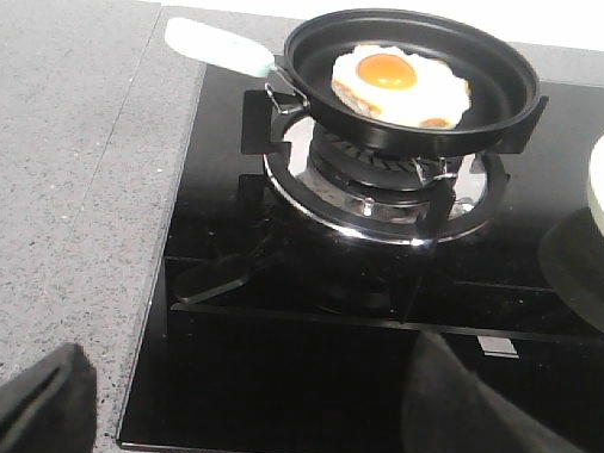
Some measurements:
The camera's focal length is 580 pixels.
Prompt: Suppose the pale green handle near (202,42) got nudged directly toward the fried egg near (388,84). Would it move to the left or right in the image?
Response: Right

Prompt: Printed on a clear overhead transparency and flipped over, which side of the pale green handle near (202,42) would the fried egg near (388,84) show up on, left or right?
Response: Left

